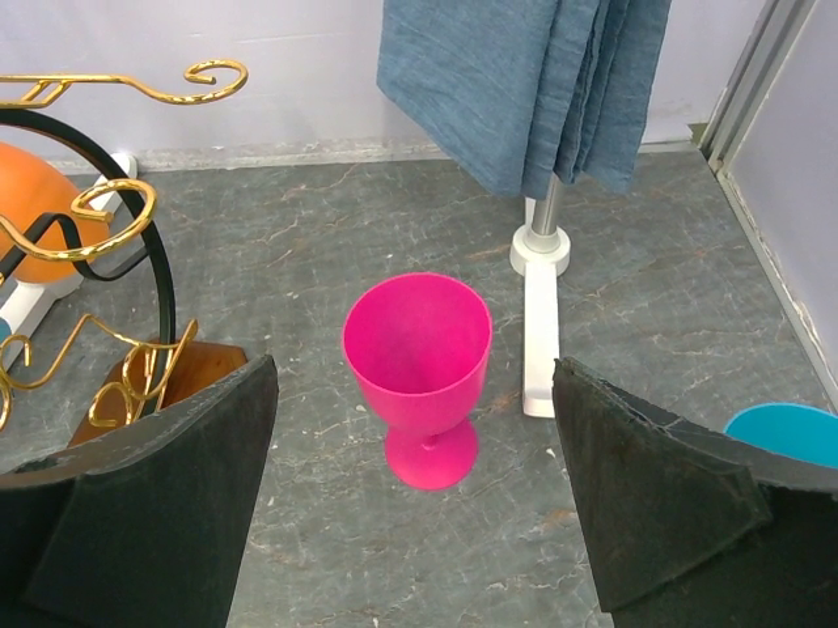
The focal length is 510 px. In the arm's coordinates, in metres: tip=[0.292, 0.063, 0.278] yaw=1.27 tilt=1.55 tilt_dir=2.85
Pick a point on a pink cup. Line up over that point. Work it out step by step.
Pink cup: at (417, 334)
Going straight down, the gripper lands at: (444, 572)
Error right in the picture ≈ -0.010 m
Error up in the picture ≈ 0.119 m
Picture right, in the arm's axes = (cos(yaw), sin(yaw)) = (cos(1.27), sin(1.27)) = (0.296, 0.955)
Picture up, in the arm's axes = (-sin(yaw), cos(yaw)) = (-0.955, 0.296)
Move = error right * picture right + error up * picture up = -0.010 * (0.296, 0.955) + 0.119 * (-0.955, 0.296) = (-0.117, 0.026) m
New position = tip + move = (0.292, 0.063) + (-0.117, 0.026) = (0.175, 0.089) m
Length of the move = sqrt((-0.117)^2 + 0.026^2) = 0.120 m
Already lined up (within 0.02 m)? 0.120 >= 0.02, so no
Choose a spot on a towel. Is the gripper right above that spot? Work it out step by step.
Towel: at (530, 90)
Going straight down, the gripper lands at: (444, 572)
Error right in the picture ≈ 0.063 m
Error up in the picture ≈ 0.194 m
Picture right, in the arm's axes = (cos(yaw), sin(yaw)) = (cos(1.27), sin(1.27)) = (0.296, 0.955)
Picture up, in the arm's axes = (-sin(yaw), cos(yaw)) = (-0.955, 0.296)
Move = error right * picture right + error up * picture up = 0.063 * (0.296, 0.955) + 0.194 * (-0.955, 0.296) = (-0.167, 0.118) m
New position = tip + move = (0.292, 0.063) + (-0.167, 0.118) = (0.125, 0.181) m
Length of the move = sqrt((-0.167)^2 + 0.118^2) = 0.204 m
Lined up (within 0.02 m)? 0.204 >= 0.02, so no
